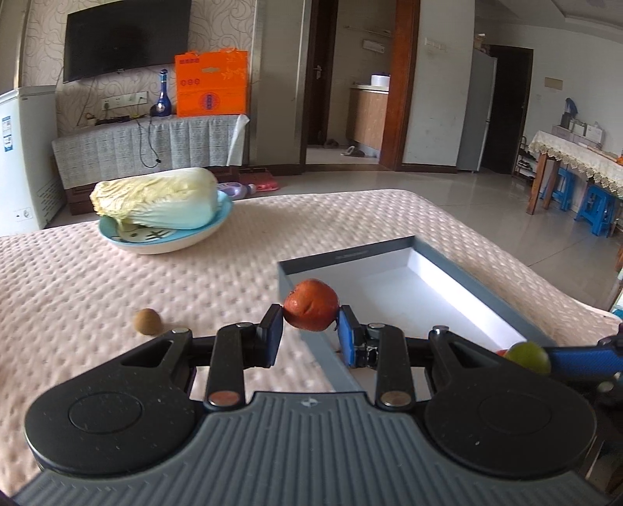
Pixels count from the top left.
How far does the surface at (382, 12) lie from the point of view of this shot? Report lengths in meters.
Maybe 2.78 m.
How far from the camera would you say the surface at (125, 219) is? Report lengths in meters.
It's 0.35 m away.
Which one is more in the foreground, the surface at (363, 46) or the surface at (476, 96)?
the surface at (476, 96)
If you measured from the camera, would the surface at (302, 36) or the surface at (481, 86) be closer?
It's the surface at (302, 36).
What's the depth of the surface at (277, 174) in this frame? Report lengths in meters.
Approximately 2.18 m.
